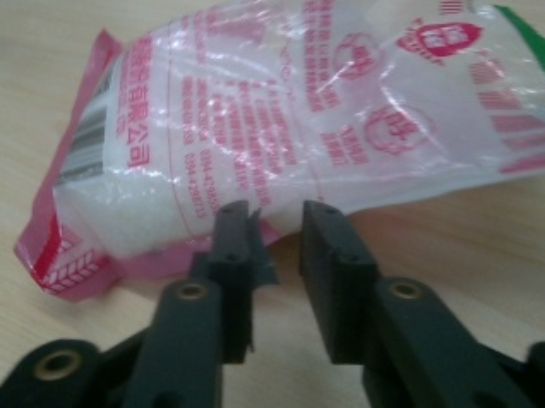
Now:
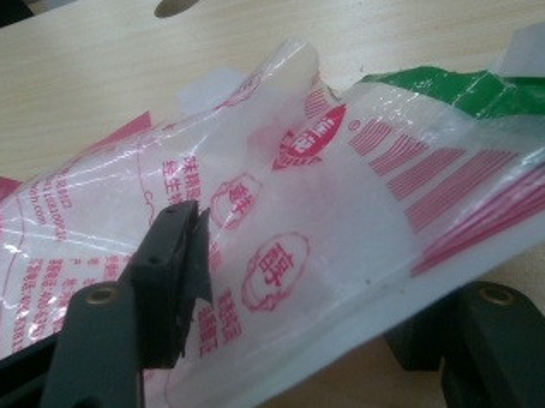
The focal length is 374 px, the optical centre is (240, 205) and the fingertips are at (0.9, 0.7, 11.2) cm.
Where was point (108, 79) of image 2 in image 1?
out of view
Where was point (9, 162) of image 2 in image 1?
[82, 23]
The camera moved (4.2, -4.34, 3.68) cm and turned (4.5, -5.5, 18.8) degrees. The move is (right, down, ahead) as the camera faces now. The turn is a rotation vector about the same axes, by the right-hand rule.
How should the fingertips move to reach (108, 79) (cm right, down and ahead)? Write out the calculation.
In image 1: out of view, so can't triangulate
Depth ≈ 28.7 cm
Right of the camera = (x − centre x) × depth ÷ focal length = (108 − 240) × 28.7 ÷ 374 = -10.1 cm
Down from the camera = (y − centre y) × depth ÷ focal length = (79 − 205) × 28.7 ÷ 374 = -9.7 cm
Offset = (right, down, depth) − fingertips = (-10.1, -9.7, 28.7) − (0.9, 0.7, 11.2) = (-11.0, -10.4, 17.5) cm
Would the fingertips close on that exact spot? no
